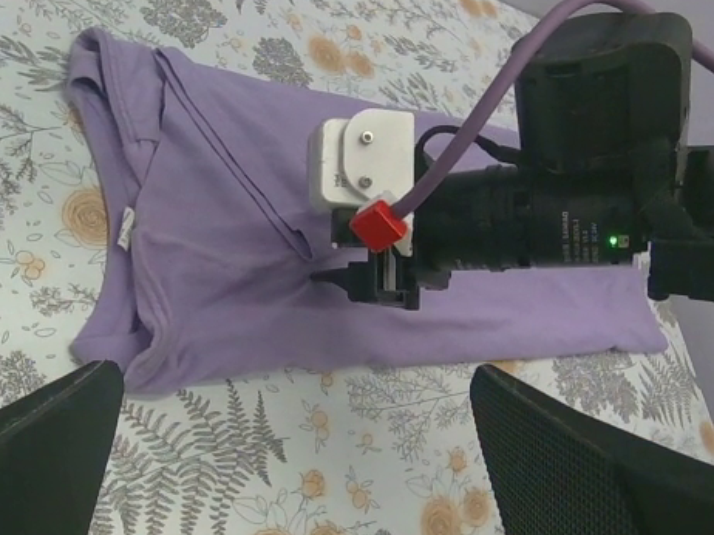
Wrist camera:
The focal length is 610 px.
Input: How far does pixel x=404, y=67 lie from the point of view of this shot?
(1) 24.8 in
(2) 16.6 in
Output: (1) 24.8 in
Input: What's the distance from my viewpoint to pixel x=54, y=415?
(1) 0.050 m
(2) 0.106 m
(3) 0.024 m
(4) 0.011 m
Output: (2) 0.106 m
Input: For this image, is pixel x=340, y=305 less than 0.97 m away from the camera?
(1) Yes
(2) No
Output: (1) Yes
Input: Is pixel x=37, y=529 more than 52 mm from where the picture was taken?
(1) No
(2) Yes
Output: (2) Yes
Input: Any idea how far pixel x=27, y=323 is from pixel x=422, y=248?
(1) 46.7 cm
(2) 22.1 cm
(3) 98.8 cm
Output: (2) 22.1 cm
